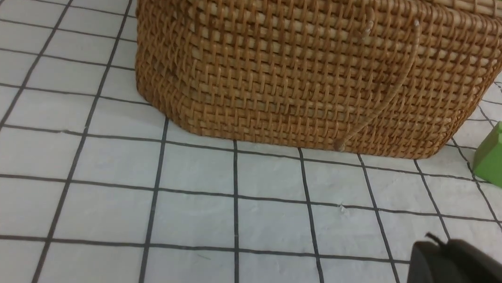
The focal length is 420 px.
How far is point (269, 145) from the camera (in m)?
0.31
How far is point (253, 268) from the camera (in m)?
0.23
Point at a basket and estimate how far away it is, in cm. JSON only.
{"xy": [300, 70], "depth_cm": 26.1}
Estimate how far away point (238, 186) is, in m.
0.27
